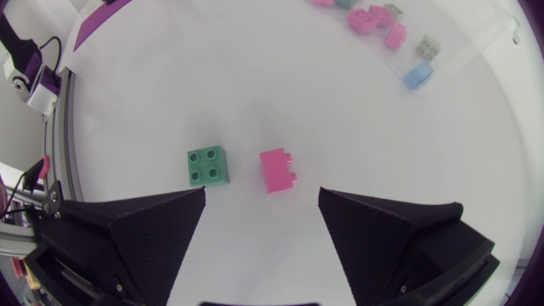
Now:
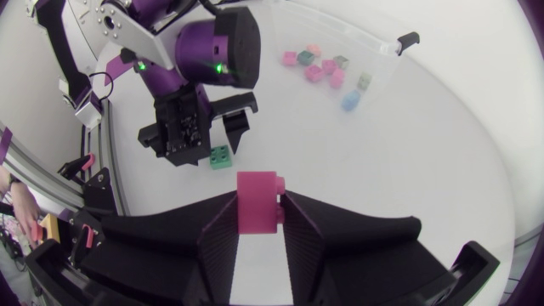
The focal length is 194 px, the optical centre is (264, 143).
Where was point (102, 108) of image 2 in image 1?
[59, 84]
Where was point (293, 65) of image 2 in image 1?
[327, 6]
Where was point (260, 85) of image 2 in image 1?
[276, 29]
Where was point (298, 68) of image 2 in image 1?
[334, 10]
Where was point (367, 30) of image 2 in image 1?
out of view
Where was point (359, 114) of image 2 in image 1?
[424, 94]
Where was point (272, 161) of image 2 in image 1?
[301, 170]
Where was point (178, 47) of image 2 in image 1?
out of view
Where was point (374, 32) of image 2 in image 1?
out of view
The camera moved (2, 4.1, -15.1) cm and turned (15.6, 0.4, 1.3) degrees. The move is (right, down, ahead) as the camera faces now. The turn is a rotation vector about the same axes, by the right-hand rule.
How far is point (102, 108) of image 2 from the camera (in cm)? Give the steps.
In image 1: (59, 84)
Lens distortion: too large to triangulate
Depth by eye ≈ 37.3 cm
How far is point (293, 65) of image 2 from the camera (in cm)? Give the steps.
In image 1: (327, 6)
Lens distortion: too large to triangulate
Depth by eye ≈ 41.1 cm
